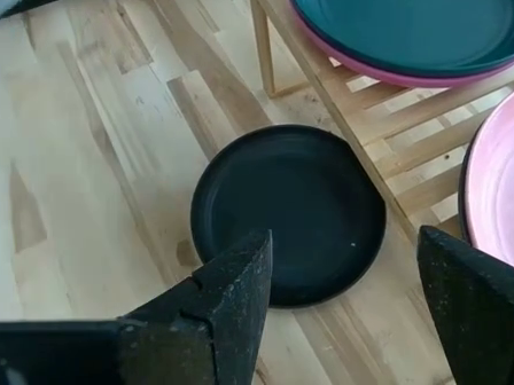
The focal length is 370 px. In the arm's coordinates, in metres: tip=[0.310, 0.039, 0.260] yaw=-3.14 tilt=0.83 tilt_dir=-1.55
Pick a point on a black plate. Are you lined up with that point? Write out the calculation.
Black plate: pixel (287, 212)
Going straight down, the gripper lands at: (329, 328)
Gap right in the picture ≈ -0.044 m
Gap up in the picture ≈ 0.116 m
Picture right, in the arm's axes = (cos(yaw), sin(yaw)) = (cos(-3.14), sin(-3.14)) = (-1.000, -0.002)
Picture up, in the arm's axes = (-sin(yaw), cos(yaw)) = (0.002, -1.000)
Move = gap right × picture right + gap up × picture up = -0.044 × (-1.000, -0.002) + 0.116 × (0.002, -1.000) = (0.044, -0.116) m
Target = tip + move = (0.310, 0.039) + (0.044, -0.116) = (0.354, -0.077) m
Length of the move = √(0.044² + (-0.116)²) = 0.124 m
Lined up (within 0.02 m)? 0.124 ≥ 0.02, so no
